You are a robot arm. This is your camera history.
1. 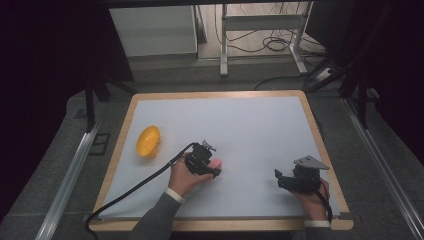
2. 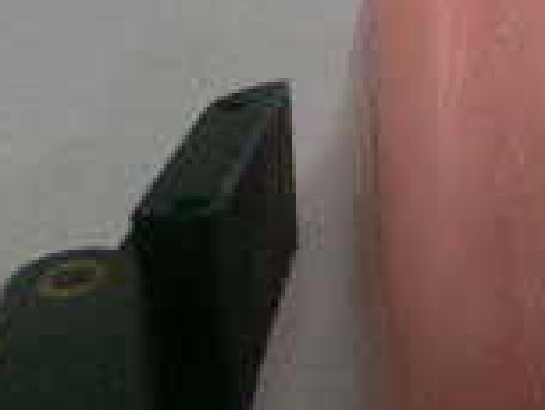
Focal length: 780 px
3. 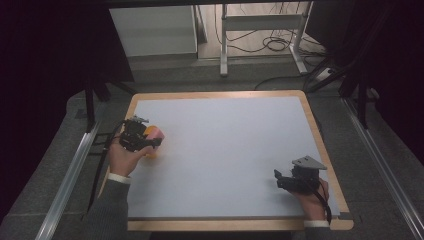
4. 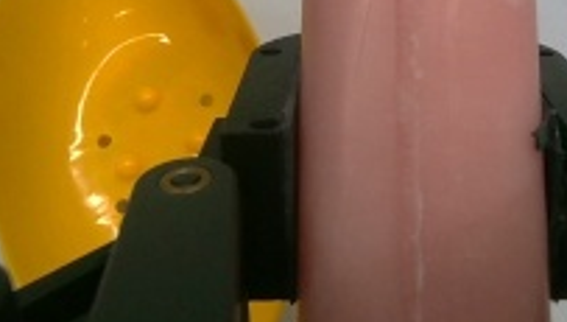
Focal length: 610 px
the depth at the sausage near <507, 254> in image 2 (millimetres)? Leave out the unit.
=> 73
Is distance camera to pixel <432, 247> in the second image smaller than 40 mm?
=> No.
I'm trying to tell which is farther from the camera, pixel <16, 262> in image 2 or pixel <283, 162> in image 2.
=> pixel <16, 262> in image 2
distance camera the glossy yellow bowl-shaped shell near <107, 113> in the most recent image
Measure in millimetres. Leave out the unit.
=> 185
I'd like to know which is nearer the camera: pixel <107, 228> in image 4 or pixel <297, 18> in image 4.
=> pixel <107, 228> in image 4
